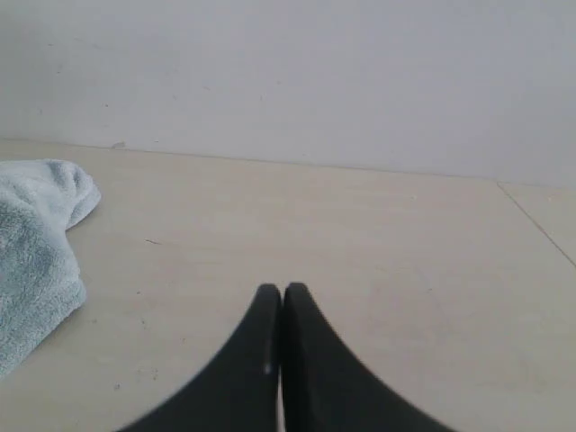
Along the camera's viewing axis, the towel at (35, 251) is 38 cm out.
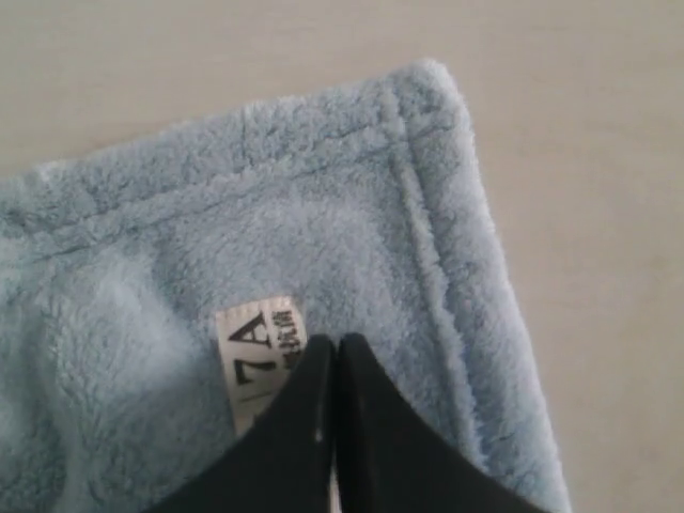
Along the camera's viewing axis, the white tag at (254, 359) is 12 cm out.
